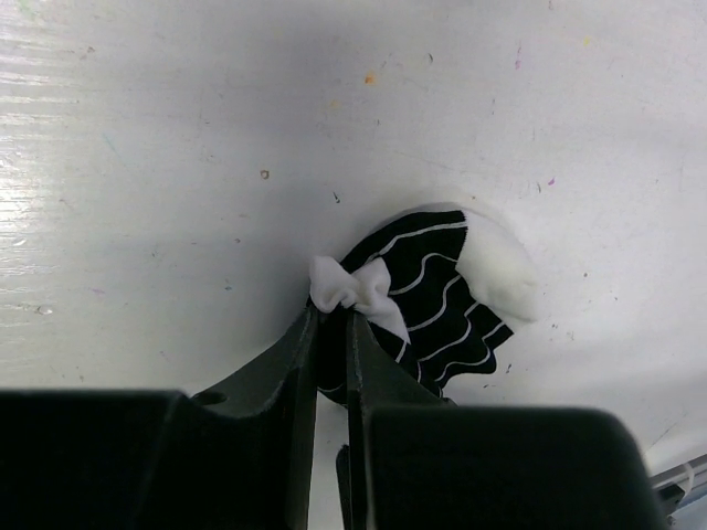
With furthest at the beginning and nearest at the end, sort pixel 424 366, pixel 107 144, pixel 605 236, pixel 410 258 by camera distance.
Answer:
pixel 605 236, pixel 424 366, pixel 410 258, pixel 107 144

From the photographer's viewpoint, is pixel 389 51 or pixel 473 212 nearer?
pixel 389 51

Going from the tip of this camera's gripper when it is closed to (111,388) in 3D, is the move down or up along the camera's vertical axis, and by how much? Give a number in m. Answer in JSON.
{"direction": "down", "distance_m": 0.023}

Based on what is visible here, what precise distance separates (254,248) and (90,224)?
4.7 cm

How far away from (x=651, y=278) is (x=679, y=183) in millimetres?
59

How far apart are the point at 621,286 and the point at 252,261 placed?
0.691 ft

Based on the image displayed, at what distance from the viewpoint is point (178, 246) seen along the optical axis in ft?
0.43

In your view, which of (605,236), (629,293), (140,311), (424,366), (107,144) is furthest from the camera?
(629,293)

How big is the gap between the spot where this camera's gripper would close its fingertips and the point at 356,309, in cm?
0.9

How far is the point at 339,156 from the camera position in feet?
0.46

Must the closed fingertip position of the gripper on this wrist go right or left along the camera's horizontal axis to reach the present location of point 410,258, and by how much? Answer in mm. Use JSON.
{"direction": "right", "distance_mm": 28}

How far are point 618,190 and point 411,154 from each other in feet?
0.39

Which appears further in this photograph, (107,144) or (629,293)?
(629,293)

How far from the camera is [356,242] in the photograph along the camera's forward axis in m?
0.16

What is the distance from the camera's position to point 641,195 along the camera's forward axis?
0.21 meters

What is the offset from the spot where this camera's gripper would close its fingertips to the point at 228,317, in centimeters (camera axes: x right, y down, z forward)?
(-3.7, 0.0, 0.1)

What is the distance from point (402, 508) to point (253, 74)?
4.62 inches

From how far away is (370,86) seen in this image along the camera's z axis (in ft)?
0.44

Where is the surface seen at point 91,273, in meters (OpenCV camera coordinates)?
(-0.076, 0.002, 0.125)

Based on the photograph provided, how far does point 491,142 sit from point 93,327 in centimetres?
15.0

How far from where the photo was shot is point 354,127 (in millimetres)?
138

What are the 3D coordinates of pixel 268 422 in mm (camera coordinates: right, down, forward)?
(-12, 22, 61)

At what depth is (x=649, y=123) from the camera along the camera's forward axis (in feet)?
0.63

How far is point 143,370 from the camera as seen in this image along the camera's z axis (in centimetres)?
14.6

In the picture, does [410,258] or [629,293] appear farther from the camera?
[629,293]

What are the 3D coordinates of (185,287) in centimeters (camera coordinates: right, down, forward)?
(-5.4, 0.6, 13.9)

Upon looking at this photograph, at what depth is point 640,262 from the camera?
0.24 meters
